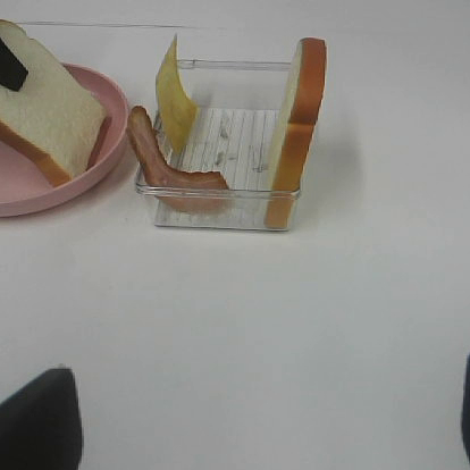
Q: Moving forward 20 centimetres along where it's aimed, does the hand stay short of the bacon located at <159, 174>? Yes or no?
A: yes
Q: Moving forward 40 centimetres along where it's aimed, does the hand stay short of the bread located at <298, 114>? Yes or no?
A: no
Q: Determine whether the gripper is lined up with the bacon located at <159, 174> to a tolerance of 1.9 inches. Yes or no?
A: no
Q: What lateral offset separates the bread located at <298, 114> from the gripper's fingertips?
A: 0.030 metres to the right
